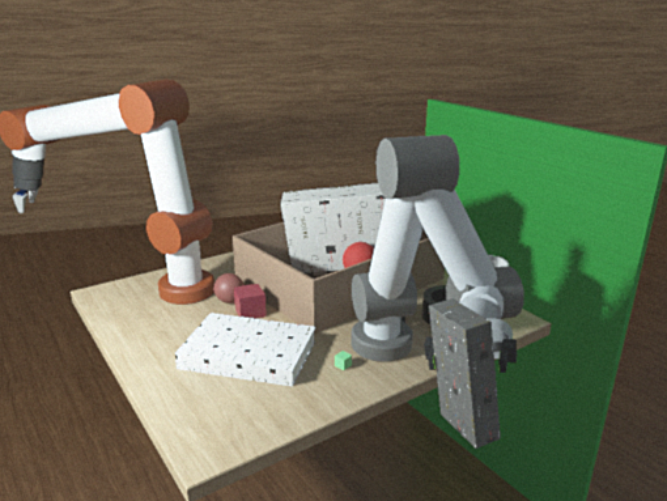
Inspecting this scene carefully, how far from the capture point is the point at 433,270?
1376 mm

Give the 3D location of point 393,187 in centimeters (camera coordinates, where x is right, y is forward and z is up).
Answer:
(8.7, 85.5, 9.2)

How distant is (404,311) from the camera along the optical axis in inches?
42.29

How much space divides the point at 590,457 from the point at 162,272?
1229 millimetres

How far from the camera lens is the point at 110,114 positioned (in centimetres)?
121.4

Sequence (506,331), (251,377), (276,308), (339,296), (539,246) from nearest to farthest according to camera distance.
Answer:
(506,331)
(251,377)
(339,296)
(276,308)
(539,246)

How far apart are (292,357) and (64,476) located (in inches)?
50.29

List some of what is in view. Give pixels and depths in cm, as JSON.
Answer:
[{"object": "box", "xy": [330, 224], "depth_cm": 133.2}, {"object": "block", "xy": [250, 301], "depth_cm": 121.5}, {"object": "ball", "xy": [226, 287], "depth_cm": 125.8}]

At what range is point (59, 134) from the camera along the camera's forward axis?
1.342m

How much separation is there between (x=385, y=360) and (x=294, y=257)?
0.395m

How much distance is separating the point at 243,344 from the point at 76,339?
1.862 metres

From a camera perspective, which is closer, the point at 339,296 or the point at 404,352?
the point at 404,352

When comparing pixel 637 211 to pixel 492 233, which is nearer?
pixel 637 211

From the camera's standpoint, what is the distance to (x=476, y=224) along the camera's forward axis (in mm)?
1730

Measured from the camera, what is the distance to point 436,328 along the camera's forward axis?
78.6 centimetres

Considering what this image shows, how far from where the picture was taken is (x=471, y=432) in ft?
2.500

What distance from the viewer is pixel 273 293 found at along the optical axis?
49.70 inches

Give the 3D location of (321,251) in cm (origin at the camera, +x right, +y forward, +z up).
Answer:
(-2.9, 136.9, -0.3)
